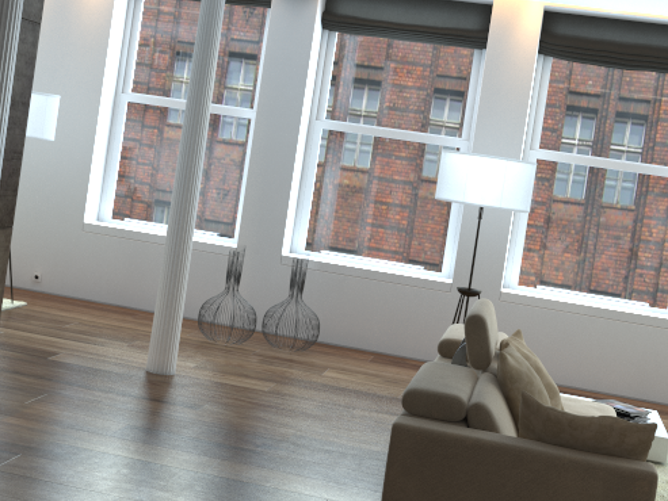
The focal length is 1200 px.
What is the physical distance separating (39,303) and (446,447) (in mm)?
5954

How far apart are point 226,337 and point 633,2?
13.3 ft

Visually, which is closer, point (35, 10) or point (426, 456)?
point (426, 456)

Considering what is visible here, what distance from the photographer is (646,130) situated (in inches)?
390

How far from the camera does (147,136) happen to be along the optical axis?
34.8 feet

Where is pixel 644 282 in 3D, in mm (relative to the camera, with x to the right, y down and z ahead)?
(2518, 252, 9933)

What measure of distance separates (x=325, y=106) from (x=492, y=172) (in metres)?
2.26

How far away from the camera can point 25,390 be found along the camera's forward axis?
268 inches

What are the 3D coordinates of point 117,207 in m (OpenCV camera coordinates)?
(-1.94, -0.38, 10.69)

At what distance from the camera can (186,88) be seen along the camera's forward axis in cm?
1056

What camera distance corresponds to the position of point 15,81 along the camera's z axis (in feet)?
18.4

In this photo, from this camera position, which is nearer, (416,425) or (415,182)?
(416,425)

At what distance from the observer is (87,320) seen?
9458 millimetres

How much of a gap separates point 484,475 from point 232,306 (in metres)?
5.75

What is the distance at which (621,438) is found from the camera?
183 inches

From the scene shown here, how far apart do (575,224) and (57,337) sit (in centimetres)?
430

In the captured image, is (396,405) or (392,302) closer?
(396,405)

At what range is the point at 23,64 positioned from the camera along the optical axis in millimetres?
5647

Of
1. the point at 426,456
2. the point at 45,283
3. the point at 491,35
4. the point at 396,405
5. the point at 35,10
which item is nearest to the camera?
the point at 426,456

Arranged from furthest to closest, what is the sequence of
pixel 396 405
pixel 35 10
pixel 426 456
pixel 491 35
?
pixel 491 35 → pixel 396 405 → pixel 35 10 → pixel 426 456

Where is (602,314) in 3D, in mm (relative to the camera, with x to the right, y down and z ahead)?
(2121, 503, 9680)

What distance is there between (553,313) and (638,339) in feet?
2.24

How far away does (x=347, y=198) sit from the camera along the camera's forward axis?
10.3 meters
